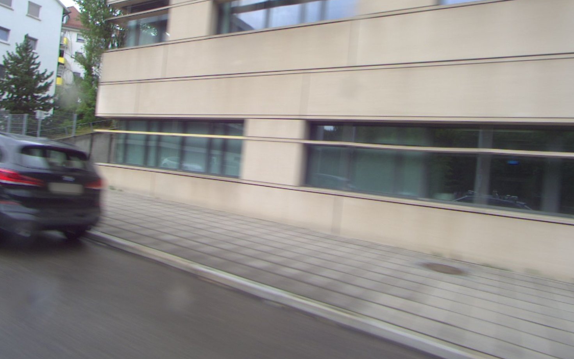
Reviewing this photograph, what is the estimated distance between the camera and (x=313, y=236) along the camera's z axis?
31.8ft

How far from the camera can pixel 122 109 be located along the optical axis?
13652 mm

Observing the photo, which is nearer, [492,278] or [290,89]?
[492,278]

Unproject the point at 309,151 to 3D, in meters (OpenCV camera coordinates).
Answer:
(0.61, -0.75, 10.67)

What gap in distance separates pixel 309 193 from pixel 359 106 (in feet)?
7.98

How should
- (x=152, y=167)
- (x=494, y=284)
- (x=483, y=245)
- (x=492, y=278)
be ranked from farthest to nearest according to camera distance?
(x=152, y=167) > (x=483, y=245) > (x=492, y=278) > (x=494, y=284)

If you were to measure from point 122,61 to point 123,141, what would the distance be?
114 inches

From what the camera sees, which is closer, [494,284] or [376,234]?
[494,284]

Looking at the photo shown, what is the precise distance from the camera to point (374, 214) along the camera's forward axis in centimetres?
922

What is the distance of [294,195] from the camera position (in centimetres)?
1023

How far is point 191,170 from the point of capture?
42.4ft

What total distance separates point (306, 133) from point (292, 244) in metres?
3.30

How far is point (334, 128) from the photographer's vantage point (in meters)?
10.4

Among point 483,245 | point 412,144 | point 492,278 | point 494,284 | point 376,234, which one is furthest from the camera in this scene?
point 412,144

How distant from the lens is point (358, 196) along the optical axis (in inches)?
389

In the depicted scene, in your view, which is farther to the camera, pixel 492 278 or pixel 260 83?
pixel 260 83

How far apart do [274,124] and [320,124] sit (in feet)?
4.12

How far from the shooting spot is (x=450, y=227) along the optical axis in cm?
845

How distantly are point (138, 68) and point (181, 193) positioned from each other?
4834 mm

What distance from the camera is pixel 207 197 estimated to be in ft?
38.1

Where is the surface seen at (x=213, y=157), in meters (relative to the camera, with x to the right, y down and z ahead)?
(-2.42, -0.71, 12.42)

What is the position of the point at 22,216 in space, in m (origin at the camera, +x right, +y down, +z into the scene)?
(-3.52, 0.47, 4.89)

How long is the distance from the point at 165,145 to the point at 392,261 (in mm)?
9017
